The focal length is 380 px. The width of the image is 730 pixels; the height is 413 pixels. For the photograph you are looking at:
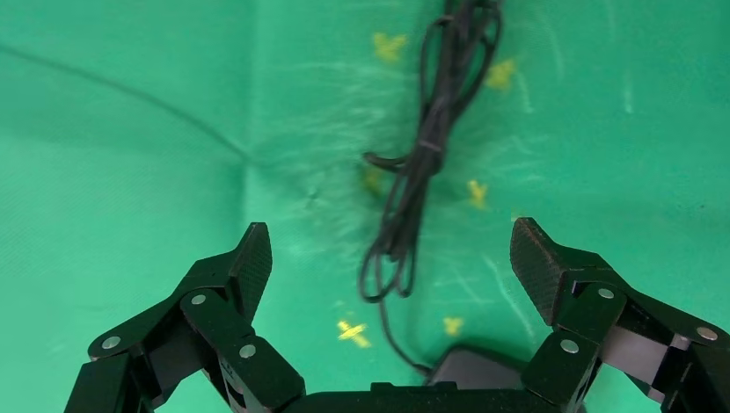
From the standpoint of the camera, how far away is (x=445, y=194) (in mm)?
178

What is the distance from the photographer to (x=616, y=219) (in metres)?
0.174

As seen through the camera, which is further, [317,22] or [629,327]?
[317,22]

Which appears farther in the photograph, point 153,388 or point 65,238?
point 65,238

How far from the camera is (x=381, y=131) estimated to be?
0.545 ft

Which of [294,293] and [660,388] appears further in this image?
[294,293]

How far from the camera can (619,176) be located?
0.169m

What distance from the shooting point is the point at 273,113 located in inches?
6.34

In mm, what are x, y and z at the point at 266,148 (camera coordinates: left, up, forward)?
(42, 25, 166)

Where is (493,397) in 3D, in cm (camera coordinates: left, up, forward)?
(-2.3, -3.4, 6.7)

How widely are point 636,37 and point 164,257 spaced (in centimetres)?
22.2

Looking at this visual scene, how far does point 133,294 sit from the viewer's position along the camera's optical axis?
178 mm

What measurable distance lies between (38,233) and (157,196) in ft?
0.169

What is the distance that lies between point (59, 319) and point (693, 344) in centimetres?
23.3

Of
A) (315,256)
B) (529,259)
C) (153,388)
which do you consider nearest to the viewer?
(153,388)

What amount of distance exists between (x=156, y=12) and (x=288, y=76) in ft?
0.176

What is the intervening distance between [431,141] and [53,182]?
0.157 metres

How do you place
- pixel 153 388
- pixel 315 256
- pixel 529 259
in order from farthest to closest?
1. pixel 315 256
2. pixel 529 259
3. pixel 153 388

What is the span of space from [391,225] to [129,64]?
0.125m

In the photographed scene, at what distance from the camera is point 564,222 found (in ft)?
0.580

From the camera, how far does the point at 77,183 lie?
6.24 inches

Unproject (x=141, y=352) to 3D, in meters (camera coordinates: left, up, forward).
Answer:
(0.051, -0.033, 0.085)

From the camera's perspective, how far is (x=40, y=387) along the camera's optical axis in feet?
0.604
